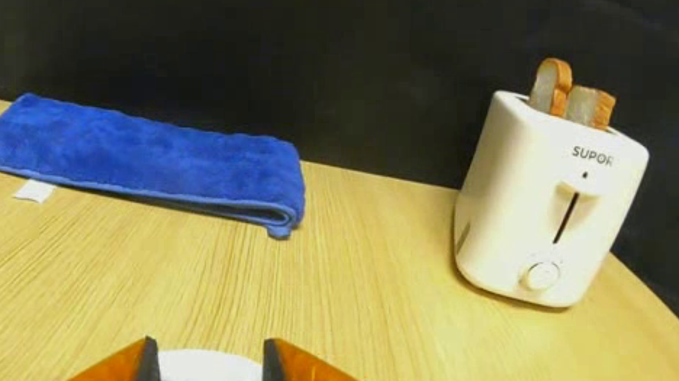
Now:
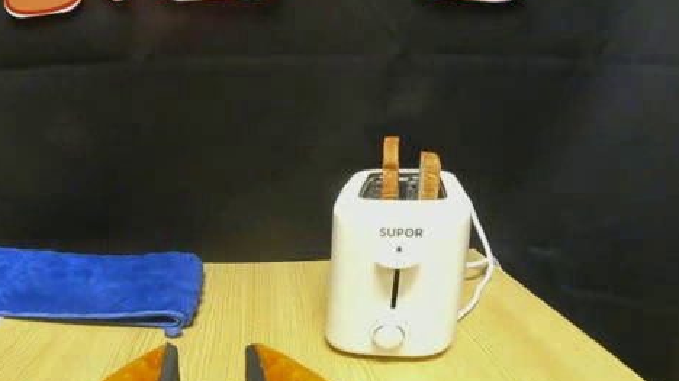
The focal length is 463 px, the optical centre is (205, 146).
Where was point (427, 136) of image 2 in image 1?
hidden
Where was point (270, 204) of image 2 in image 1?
[388, 108]
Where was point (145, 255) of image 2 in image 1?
[236, 135]
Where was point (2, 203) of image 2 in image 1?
[70, 55]
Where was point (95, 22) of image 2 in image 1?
out of view
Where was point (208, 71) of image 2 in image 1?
out of view
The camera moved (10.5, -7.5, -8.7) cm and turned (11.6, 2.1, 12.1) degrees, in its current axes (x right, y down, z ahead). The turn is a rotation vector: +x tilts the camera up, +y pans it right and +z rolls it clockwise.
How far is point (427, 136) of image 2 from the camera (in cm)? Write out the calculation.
Same point in image 1: hidden, so can't triangulate
Estimated depth ≈ 52.8 cm
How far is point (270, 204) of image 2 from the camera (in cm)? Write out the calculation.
Same point in image 1: (388, 108)
Lens distortion: too large to triangulate
Estimated depth ≈ 59.0 cm
